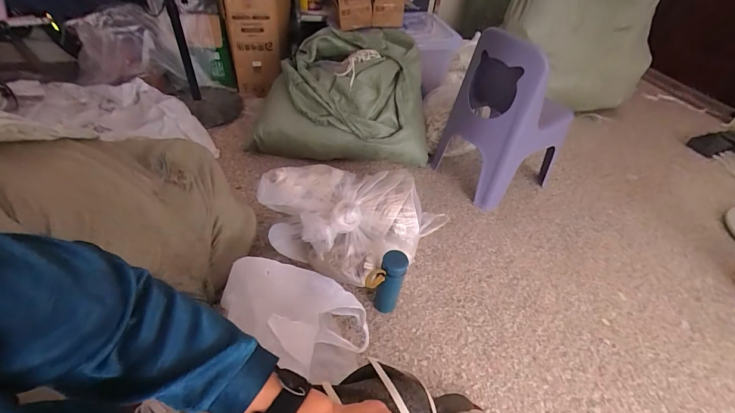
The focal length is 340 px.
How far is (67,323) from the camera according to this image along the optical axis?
0.24 metres

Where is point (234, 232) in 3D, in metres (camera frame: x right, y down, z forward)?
(-0.338, 0.066, 0.863)

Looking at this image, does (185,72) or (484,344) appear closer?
(484,344)

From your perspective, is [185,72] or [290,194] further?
[185,72]

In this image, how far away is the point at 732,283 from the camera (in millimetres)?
1107

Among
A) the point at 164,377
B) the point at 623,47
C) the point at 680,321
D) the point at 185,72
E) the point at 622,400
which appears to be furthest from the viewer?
the point at 185,72

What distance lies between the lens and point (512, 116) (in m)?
1.06

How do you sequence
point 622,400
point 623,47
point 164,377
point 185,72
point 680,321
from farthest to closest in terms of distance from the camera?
point 185,72, point 623,47, point 680,321, point 622,400, point 164,377

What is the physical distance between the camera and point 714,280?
1.11 meters

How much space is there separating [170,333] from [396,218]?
2.224ft

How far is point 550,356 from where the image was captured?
2.953ft

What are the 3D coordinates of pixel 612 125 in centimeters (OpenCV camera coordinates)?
(122.2, -40.6, 169.7)

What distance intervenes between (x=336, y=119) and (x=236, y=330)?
1.03 meters

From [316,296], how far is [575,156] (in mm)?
1285

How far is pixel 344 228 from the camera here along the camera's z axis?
876 mm

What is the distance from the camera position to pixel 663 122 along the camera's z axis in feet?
5.83

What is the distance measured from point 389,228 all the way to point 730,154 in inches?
71.17

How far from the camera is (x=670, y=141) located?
1.66m

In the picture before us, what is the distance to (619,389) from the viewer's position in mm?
853

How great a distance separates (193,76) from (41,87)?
0.69 metres

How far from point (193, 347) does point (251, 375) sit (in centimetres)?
5.6

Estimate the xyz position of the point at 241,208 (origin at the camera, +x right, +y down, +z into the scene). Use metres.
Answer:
(-0.335, 0.006, 0.902)
